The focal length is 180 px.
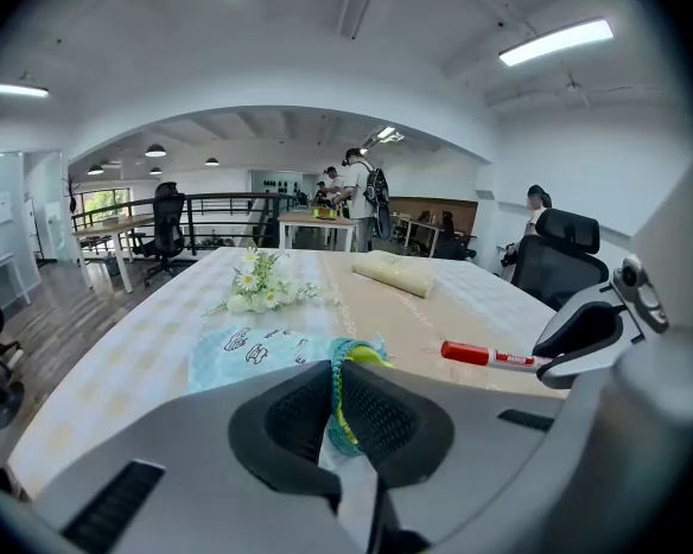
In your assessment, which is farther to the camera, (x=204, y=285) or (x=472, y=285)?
(x=472, y=285)

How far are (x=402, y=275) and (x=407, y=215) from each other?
206.44 inches

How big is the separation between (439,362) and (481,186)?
416.7 cm

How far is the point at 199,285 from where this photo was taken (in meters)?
0.360

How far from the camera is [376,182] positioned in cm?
203.2

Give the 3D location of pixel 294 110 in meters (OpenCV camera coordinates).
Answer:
(-0.683, -2.350, 1.918)

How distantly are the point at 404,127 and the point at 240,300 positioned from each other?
319.1 cm

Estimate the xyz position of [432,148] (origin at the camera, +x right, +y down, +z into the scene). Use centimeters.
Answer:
(226.6, -328.2, 384.8)

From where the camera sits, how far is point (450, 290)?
1.670 feet

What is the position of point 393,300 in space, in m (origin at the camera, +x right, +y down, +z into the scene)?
(0.109, 0.055, 0.411)

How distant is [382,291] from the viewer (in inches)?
17.82

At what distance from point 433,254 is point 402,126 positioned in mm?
2569

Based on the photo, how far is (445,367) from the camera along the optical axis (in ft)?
0.792

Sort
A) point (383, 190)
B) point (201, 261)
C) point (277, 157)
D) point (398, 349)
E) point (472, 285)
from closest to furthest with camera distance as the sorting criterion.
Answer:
point (398, 349) → point (201, 261) → point (472, 285) → point (383, 190) → point (277, 157)

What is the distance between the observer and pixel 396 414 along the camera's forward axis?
63 mm

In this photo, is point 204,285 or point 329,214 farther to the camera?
point 329,214

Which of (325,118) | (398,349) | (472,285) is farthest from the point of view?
(325,118)

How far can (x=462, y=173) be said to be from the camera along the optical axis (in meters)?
3.300

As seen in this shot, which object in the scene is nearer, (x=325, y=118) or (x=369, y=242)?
(x=369, y=242)

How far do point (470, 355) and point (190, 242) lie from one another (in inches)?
128.46

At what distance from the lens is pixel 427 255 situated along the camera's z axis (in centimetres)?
400.6

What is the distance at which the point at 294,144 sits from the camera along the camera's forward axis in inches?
163.54

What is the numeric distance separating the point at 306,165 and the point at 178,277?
5206 millimetres
